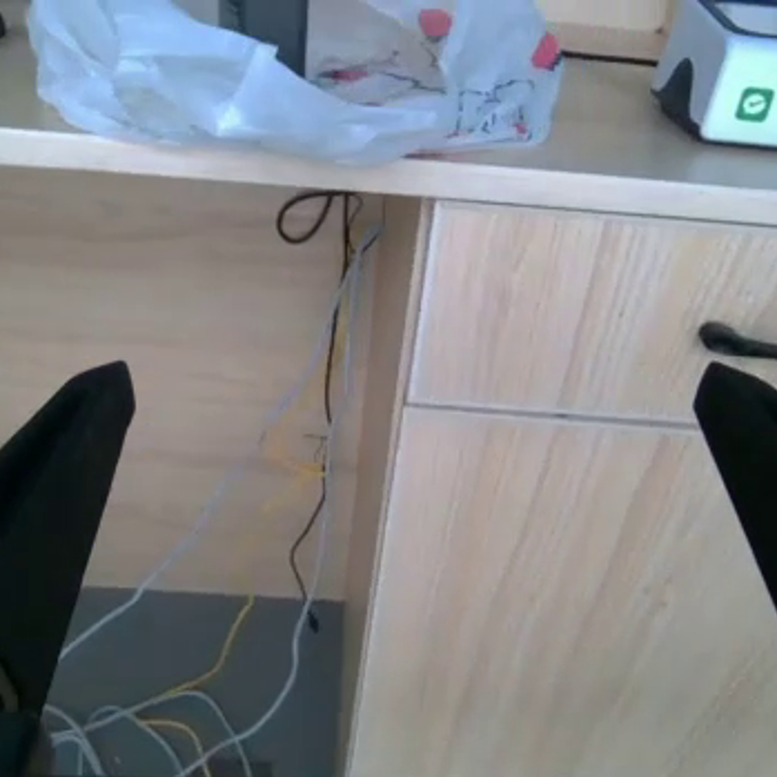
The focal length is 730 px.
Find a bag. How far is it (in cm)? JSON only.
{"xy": [479, 96], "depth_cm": 36.5}
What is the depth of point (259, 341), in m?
0.959
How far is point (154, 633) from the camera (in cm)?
118.8
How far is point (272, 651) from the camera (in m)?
1.178
